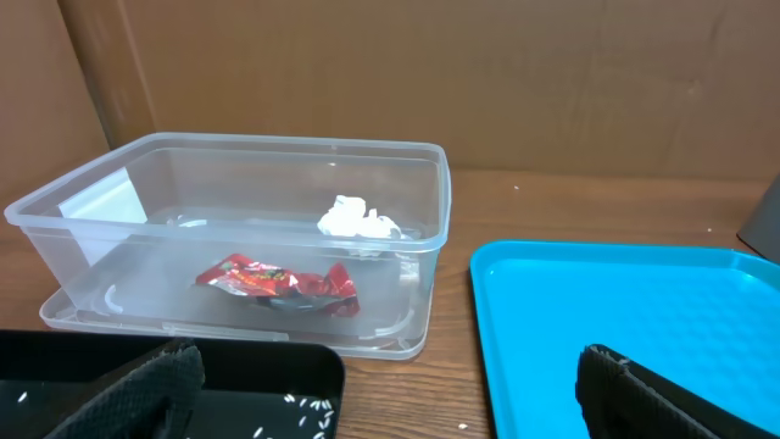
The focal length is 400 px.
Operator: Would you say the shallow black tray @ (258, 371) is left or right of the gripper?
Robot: left
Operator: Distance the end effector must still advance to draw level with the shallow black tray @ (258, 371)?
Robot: 12.0 cm
